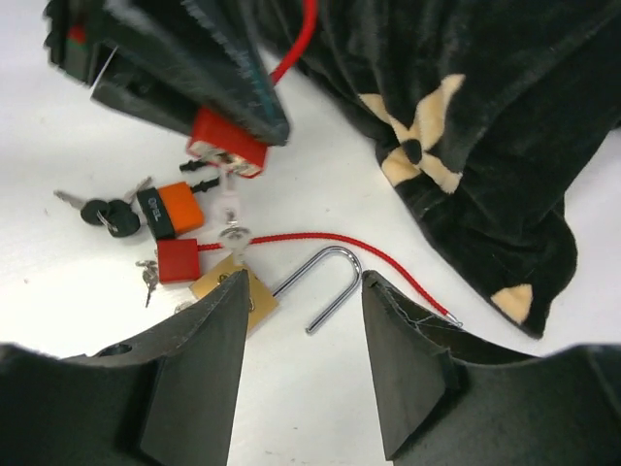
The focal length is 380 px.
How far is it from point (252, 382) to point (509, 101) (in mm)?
288

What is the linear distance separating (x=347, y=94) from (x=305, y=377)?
0.844ft

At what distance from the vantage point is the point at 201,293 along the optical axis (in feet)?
0.953

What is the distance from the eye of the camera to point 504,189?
32.3 cm

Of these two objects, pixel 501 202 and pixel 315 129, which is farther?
pixel 315 129

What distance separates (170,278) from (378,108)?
232 millimetres

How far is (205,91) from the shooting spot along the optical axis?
145mm

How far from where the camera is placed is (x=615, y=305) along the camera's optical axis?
37.6cm

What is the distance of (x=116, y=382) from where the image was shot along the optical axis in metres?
0.046

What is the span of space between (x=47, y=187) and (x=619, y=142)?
0.634 meters

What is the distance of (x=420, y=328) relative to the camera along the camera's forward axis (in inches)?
3.48

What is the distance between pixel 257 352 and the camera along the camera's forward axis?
29.5 centimetres

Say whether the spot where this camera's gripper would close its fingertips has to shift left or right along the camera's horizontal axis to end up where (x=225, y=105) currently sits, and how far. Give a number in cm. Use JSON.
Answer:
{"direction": "left", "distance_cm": 3.2}

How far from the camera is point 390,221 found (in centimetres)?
36.5

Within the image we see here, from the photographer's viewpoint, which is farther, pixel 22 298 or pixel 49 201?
pixel 49 201

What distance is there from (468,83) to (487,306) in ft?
0.647

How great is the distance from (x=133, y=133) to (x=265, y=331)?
8.61 inches

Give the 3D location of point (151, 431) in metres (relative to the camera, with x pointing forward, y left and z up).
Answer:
(0.061, 0.026, -0.032)

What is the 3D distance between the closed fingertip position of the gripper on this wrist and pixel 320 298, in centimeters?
17.7

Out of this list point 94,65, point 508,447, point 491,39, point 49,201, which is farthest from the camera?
point 49,201

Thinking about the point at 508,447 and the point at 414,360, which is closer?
the point at 508,447

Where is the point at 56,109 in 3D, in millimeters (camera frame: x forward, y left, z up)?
(345, 233, 115)

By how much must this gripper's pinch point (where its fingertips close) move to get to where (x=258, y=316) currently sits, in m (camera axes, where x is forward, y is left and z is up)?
(0.145, 0.038, -0.047)

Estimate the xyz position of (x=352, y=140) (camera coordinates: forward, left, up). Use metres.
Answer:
(0.394, -0.044, 0.098)

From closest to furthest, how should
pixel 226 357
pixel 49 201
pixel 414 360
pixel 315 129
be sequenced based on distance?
1. pixel 414 360
2. pixel 226 357
3. pixel 49 201
4. pixel 315 129

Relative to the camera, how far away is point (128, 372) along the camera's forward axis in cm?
4.8

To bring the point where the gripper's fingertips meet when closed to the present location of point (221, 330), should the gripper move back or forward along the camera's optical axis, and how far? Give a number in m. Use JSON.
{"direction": "back", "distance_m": 0.052}
